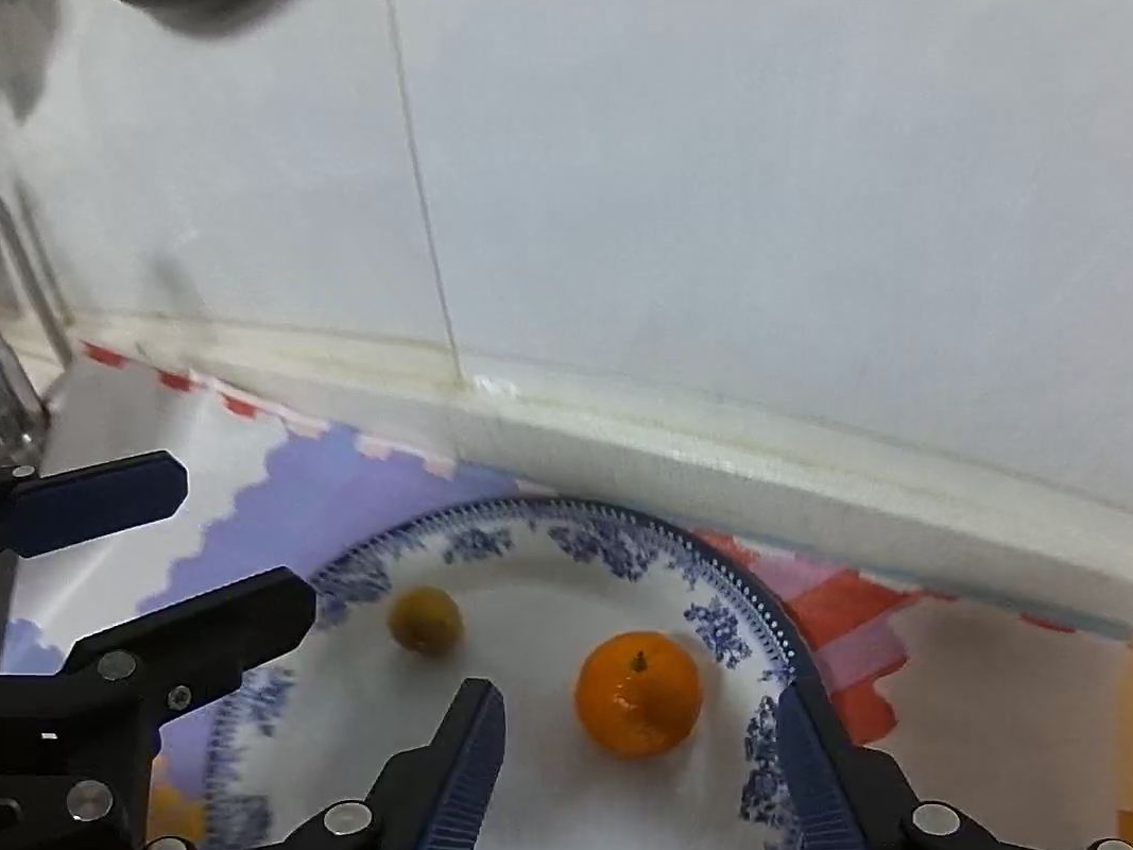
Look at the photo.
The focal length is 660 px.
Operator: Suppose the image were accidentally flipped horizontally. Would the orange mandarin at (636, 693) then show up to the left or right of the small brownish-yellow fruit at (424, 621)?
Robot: left
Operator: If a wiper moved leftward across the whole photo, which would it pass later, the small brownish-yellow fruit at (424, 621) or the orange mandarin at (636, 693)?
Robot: the small brownish-yellow fruit
